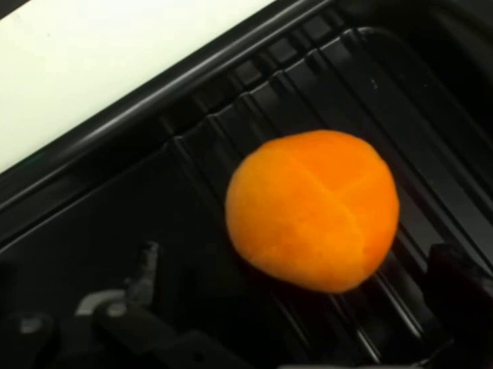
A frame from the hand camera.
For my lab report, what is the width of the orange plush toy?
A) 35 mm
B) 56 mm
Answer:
B
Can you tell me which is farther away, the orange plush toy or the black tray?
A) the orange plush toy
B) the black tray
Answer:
B
